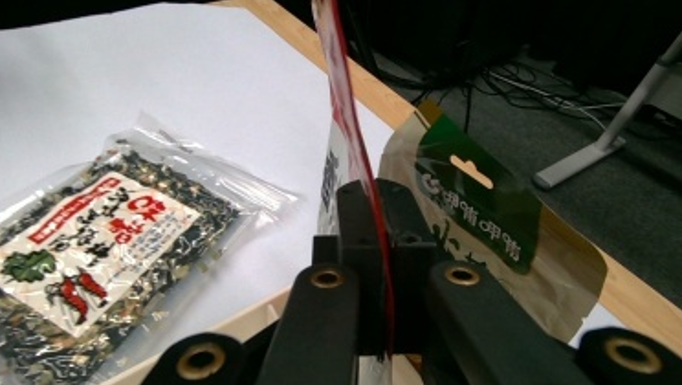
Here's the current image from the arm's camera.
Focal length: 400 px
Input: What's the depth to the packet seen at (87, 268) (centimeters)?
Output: I'd say 28.3 centimeters.
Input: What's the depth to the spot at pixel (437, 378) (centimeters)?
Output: I'd say 7.2 centimeters.
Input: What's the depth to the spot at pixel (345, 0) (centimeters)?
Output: I'd say 154.4 centimeters.
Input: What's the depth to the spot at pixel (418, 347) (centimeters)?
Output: I'd say 8.0 centimeters.
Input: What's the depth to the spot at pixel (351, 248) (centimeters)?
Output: I'd say 7.6 centimeters.
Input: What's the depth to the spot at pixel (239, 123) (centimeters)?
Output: I'd say 43.3 centimeters.
